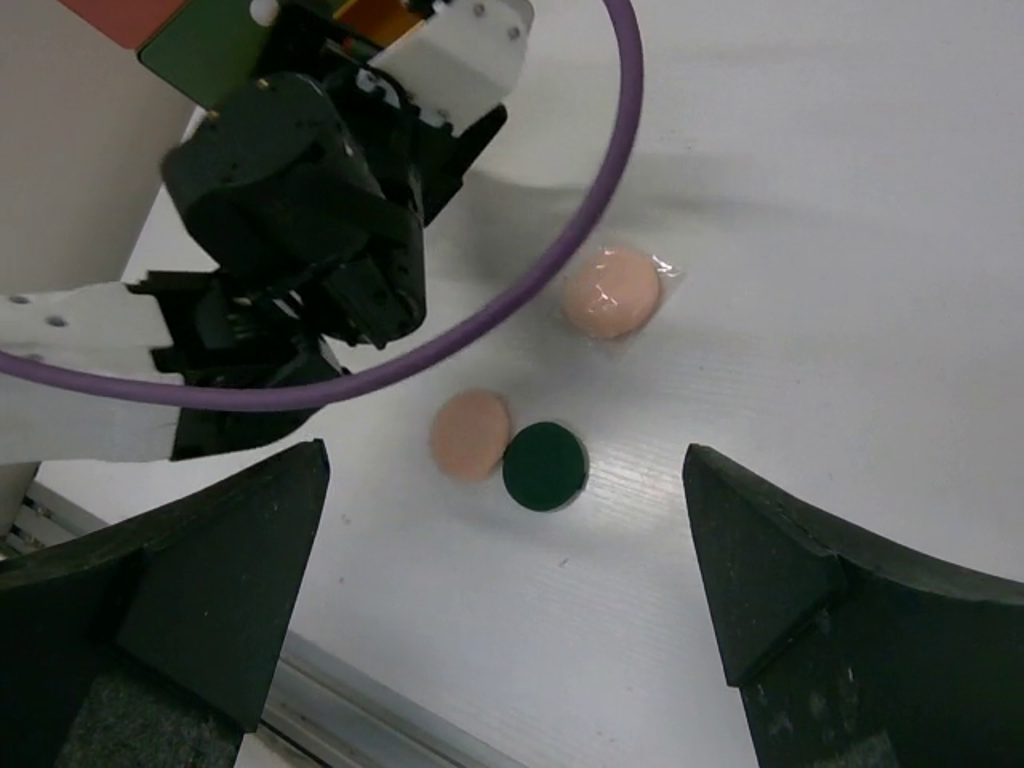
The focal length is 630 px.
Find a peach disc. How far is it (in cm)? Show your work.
Pixel: (472, 434)
Edges: (470, 391), (470, 480)
Apparent size = 480 - 391 = 89 px
Real size ≈ 5.8 cm
Distance = focal length × real size / apparent size = 630 × 5.8 / 89 = 41.1 cm
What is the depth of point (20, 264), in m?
0.612
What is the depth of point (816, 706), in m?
0.079
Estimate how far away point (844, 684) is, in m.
0.071
